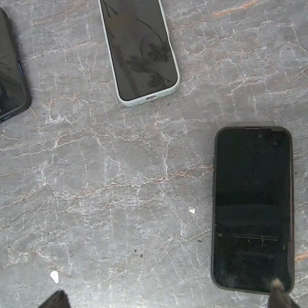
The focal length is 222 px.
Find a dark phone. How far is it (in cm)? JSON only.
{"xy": [251, 210], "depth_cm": 21.6}
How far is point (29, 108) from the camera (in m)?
0.280
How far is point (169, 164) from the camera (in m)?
0.243
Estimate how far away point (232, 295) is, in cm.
21.5
